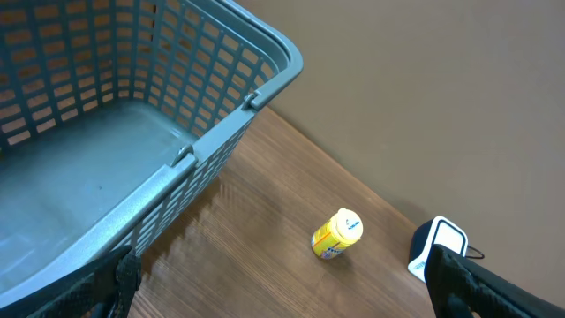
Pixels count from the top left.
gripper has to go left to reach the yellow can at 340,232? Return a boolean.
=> false
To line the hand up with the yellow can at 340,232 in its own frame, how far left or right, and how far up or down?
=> right by 94 millimeters, down by 243 millimeters
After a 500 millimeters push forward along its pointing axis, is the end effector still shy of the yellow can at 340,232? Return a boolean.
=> false
